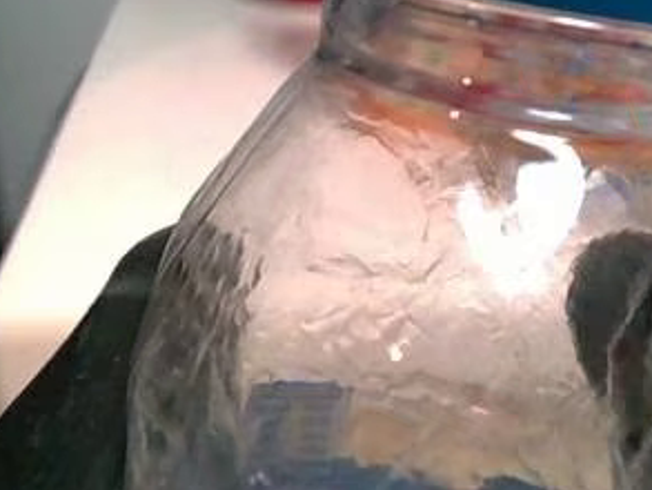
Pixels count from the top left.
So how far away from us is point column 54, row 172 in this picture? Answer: Point column 54, row 172 has a depth from the camera of 34.2 centimetres.
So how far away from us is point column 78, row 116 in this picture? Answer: Point column 78, row 116 has a depth from the camera of 39.1 centimetres.
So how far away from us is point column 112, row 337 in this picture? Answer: Point column 112, row 337 has a depth from the camera of 7.4 centimetres.
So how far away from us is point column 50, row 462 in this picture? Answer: Point column 50, row 462 has a depth from the camera of 6.4 centimetres.
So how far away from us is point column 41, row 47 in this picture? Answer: Point column 41, row 47 has a depth from the camera of 82.2 centimetres.
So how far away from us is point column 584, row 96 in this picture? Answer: Point column 584, row 96 has a depth from the camera of 6.4 centimetres.
